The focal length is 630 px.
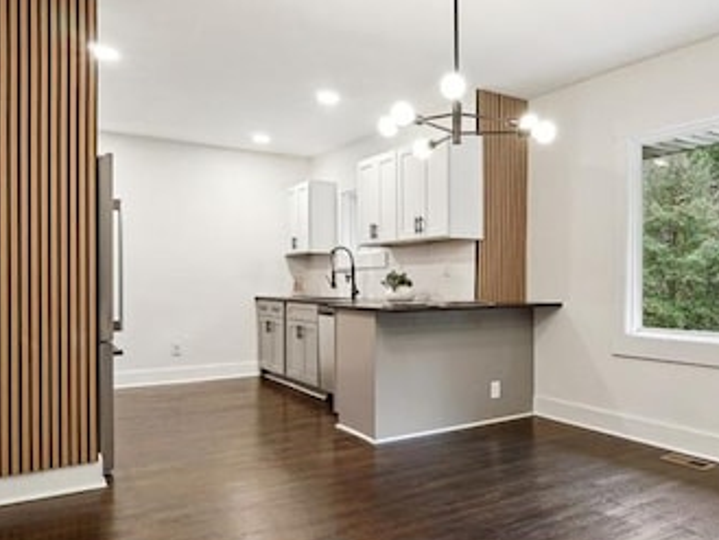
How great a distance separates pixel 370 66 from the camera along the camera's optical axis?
471 cm

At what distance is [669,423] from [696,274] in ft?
3.39

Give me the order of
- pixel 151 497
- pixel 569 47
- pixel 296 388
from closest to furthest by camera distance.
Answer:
pixel 151 497, pixel 569 47, pixel 296 388

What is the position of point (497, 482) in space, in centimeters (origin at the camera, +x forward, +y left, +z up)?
(339, -78, -120)

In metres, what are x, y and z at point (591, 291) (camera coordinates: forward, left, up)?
(4.61, -1.80, -0.17)

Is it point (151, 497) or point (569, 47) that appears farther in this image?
point (569, 47)

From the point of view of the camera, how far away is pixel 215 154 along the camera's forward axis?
305 inches

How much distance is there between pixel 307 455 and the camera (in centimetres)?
408

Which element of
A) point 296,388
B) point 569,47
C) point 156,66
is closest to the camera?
point 569,47

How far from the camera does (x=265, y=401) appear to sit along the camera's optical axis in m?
6.05

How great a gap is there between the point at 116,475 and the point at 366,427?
1.58 meters

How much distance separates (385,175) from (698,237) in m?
2.81

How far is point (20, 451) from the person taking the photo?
3.46m

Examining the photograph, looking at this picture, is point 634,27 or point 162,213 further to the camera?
point 162,213

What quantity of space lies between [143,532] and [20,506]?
2.79ft

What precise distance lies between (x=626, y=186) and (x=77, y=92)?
3.49 m

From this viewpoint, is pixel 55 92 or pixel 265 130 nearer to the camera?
pixel 55 92

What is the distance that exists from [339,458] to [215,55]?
2901mm

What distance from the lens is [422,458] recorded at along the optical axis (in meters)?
3.92

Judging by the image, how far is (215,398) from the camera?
20.4ft

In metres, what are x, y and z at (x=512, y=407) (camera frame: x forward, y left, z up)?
(4.97, -1.27, -1.13)

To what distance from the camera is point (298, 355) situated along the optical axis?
6.42 metres

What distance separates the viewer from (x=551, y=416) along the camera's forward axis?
193 inches
